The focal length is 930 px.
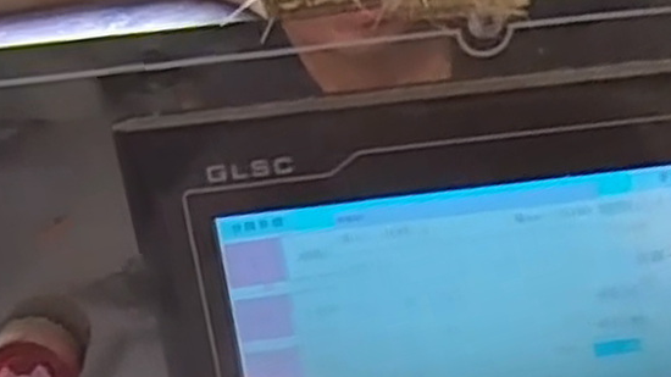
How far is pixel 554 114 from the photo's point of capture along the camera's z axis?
0.28 metres

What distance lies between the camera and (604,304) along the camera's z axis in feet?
1.00

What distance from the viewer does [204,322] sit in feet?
0.97

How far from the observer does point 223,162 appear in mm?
278

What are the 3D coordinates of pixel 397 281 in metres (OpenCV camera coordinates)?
(0.020, 0.030, 0.297)

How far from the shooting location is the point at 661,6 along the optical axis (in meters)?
0.27

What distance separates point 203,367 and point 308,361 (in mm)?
35

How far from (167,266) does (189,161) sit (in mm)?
35

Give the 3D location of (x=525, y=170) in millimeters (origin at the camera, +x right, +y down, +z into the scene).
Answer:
(58, -5, 286)

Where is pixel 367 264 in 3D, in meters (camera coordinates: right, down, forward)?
(0.010, 0.024, 0.295)

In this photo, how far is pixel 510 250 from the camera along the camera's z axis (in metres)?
0.30

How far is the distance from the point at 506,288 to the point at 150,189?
0.12 metres

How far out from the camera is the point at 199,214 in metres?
0.28

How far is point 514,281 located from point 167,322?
0.11m

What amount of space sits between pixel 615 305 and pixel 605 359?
0.072ft

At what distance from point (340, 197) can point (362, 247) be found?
1.9cm

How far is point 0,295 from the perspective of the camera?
31.0 centimetres

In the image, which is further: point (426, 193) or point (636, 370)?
point (636, 370)

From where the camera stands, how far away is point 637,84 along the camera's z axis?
0.900 feet
